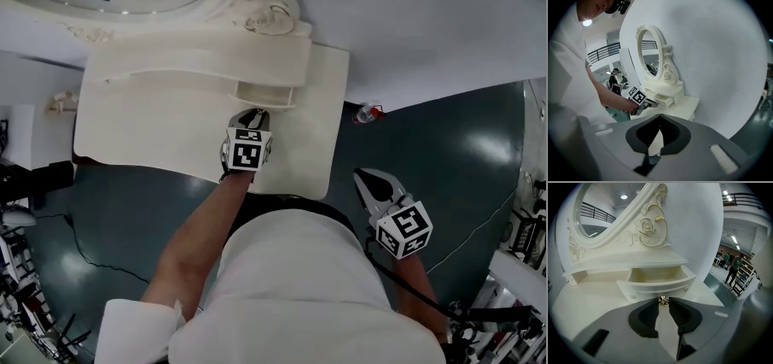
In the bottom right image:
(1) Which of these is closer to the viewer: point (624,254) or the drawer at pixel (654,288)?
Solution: drawer at pixel (654,288)
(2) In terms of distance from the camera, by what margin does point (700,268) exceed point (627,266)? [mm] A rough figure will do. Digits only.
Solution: 326
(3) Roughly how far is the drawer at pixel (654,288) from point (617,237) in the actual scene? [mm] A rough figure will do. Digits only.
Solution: 250
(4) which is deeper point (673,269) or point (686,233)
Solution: point (686,233)
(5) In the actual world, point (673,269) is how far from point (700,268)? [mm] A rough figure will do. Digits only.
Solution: 432
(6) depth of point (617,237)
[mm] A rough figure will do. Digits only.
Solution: 158
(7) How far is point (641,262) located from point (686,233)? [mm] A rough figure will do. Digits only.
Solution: 316
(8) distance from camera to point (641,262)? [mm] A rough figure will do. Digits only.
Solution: 132
